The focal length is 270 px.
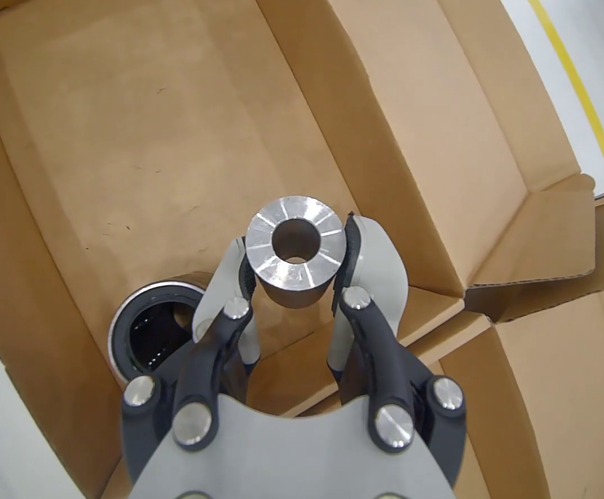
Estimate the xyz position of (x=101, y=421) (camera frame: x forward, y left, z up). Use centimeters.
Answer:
(14.5, 11.1, -9.5)

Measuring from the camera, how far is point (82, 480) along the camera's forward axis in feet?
0.374

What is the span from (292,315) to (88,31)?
0.244 metres

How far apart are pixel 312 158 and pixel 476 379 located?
195 mm

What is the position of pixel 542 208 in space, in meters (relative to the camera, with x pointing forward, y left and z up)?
(0.212, -0.201, 0.034)

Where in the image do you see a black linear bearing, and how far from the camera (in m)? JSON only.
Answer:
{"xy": [151, 328], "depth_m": 0.123}

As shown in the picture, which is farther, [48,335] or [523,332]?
[523,332]

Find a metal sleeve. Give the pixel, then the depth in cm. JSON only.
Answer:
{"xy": [292, 287], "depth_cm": 10.1}

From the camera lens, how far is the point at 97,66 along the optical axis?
0.559 feet

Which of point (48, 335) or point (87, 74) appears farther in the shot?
point (87, 74)

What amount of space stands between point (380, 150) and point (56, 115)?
0.211 metres

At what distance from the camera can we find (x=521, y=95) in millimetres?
245

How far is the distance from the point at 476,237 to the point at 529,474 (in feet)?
0.558

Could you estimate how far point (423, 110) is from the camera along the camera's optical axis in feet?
0.510

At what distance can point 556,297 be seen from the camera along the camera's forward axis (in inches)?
5.09

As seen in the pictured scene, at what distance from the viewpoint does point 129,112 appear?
0.174 meters

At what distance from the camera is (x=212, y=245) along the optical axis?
184mm

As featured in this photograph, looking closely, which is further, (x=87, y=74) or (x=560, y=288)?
(x=87, y=74)

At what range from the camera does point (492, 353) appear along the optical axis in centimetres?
15.8

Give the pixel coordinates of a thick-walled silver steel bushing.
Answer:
[298,250]
